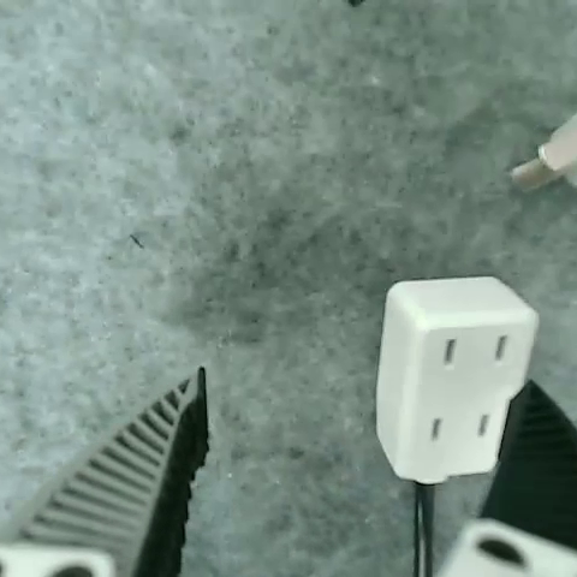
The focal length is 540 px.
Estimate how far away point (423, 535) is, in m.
0.164
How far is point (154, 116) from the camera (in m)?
0.123
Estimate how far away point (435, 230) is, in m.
0.137
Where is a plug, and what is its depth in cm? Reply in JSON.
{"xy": [458, 335], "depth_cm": 11.9}
